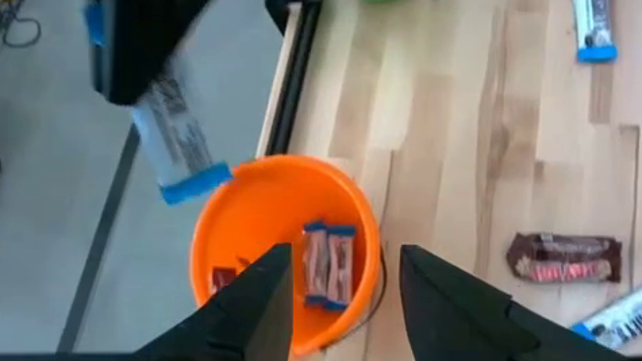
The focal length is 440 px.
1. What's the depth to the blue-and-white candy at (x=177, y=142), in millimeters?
approx. 184 millimeters
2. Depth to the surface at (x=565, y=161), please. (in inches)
approx. 17.1 inches
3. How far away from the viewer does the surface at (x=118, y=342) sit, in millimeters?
approx. 1502 millimeters
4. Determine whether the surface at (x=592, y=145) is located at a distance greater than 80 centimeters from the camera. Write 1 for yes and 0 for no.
0
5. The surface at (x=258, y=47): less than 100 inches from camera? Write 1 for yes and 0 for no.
1
